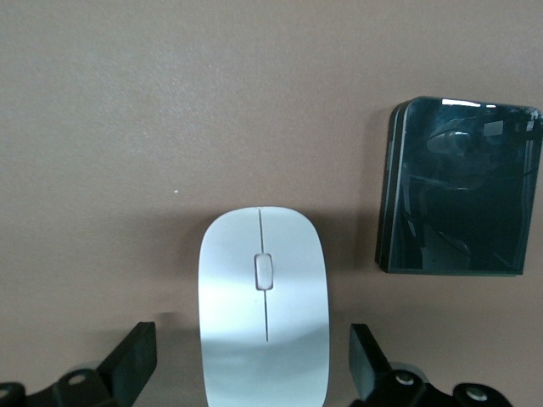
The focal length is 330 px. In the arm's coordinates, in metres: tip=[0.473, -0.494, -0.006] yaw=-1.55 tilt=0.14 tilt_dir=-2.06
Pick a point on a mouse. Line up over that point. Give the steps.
Mouse: at (263, 287)
Where the gripper would land: (253, 331)
Gap right in the image ≈ 0.004 m
Gap up in the image ≈ 0.030 m
Image right, in the arm's axes = (cos(yaw), sin(yaw)) = (cos(-1.55), sin(-1.55)) = (0.021, -1.000)
Image up, in the arm's axes = (-sin(yaw), cos(yaw)) = (1.000, 0.021)
Move = gap right × image right + gap up × image up = 0.004 × (0.021, -1.000) + 0.030 × (1.000, 0.021) = (0.030, -0.003) m
Goal = tip + move = (0.473, -0.494) + (0.030, -0.003) = (0.503, -0.497) m
Length of the move = √(0.030² + (-0.003)²) = 0.030 m
Lined up to begin with (within 0.02 m)? 0.030 ≥ 0.02, so no
